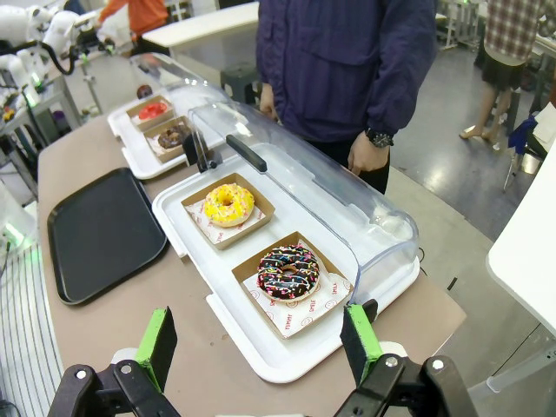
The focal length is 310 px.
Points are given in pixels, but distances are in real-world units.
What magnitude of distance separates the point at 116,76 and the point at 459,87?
3.813 m

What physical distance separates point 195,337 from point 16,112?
2.223 m

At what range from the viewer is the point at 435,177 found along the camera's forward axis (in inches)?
71.43

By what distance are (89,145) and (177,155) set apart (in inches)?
14.80

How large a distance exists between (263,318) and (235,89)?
2.417 m

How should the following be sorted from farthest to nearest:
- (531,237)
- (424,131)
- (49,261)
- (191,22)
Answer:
(424,131) → (191,22) → (49,261) → (531,237)

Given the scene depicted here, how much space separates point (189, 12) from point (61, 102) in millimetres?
2390

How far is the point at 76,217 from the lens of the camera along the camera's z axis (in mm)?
641

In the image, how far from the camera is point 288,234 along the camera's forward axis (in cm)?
51.1

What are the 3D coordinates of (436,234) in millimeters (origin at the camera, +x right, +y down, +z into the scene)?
(842, 108, 1524)

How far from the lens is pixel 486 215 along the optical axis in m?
1.564

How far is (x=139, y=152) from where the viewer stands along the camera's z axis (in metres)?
0.778

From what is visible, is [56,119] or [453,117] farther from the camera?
[56,119]

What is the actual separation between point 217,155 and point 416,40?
476 millimetres

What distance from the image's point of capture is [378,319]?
43.5 cm

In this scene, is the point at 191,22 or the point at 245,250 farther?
the point at 191,22

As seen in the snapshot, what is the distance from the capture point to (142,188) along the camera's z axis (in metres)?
0.672

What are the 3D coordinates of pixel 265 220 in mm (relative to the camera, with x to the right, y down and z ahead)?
(-23, 10, 558)

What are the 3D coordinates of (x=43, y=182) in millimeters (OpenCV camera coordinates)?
(-704, -96, 754)

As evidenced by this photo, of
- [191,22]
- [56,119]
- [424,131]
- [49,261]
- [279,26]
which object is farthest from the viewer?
[56,119]

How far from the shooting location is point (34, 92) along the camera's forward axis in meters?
1.745

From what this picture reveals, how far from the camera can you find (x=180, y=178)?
0.698 m

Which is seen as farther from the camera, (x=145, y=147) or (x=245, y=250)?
(x=145, y=147)
